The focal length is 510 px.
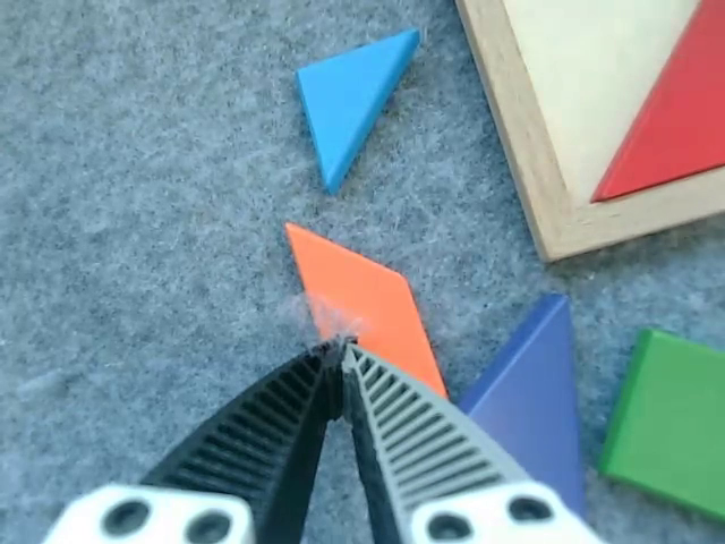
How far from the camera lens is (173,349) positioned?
14.4 cm

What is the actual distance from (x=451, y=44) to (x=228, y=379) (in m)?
0.11

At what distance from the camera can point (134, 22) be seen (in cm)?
15.6

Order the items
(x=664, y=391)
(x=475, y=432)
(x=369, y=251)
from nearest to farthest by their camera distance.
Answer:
(x=475, y=432) → (x=664, y=391) → (x=369, y=251)

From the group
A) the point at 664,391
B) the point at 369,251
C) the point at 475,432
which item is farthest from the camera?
the point at 369,251

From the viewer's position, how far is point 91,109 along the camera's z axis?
6.11 inches

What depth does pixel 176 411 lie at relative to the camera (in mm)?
143

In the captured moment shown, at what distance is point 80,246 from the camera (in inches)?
5.96

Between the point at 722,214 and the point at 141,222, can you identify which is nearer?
the point at 722,214

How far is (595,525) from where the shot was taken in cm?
12.3

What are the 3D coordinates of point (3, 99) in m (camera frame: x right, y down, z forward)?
(-0.113, -0.054, 0.161)

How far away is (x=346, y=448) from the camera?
13.5 cm

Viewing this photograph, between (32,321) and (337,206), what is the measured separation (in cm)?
9.7

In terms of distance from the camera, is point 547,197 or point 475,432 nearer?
point 475,432

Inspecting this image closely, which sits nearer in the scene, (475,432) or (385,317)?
(475,432)

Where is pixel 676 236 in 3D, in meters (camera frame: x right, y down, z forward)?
(0.077, -0.009, 0.126)

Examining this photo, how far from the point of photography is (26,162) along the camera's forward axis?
0.515ft

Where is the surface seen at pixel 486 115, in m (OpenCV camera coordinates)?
(0.033, -0.041, 0.136)

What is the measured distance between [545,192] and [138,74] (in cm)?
12.2

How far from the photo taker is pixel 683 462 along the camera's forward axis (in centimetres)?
11.2

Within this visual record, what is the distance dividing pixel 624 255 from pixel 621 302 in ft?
0.04

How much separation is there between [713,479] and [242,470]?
0.329ft

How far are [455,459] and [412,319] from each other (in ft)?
0.15
